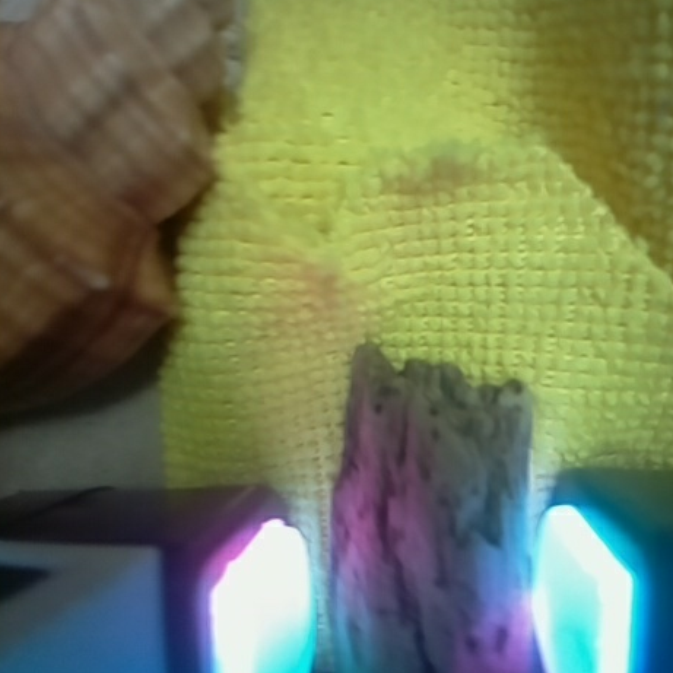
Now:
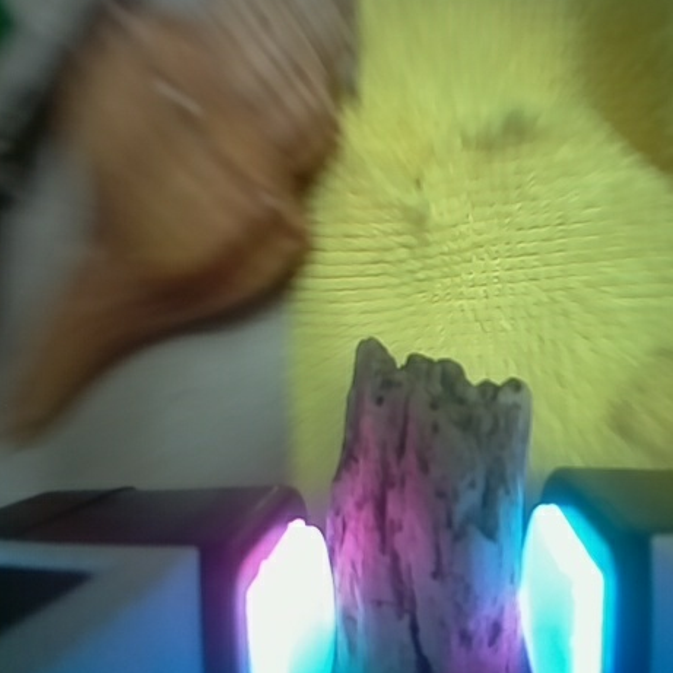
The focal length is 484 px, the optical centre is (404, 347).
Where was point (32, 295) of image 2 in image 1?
out of view
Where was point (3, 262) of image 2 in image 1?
out of view
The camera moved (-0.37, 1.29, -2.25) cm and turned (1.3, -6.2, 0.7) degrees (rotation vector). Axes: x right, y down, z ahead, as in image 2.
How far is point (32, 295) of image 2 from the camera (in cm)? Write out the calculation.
Match in image 1: out of view, so can't triangulate
Depth ~ 7.3 cm
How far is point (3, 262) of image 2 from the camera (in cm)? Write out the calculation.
Match in image 1: out of view, so can't triangulate
Depth ~ 7.1 cm
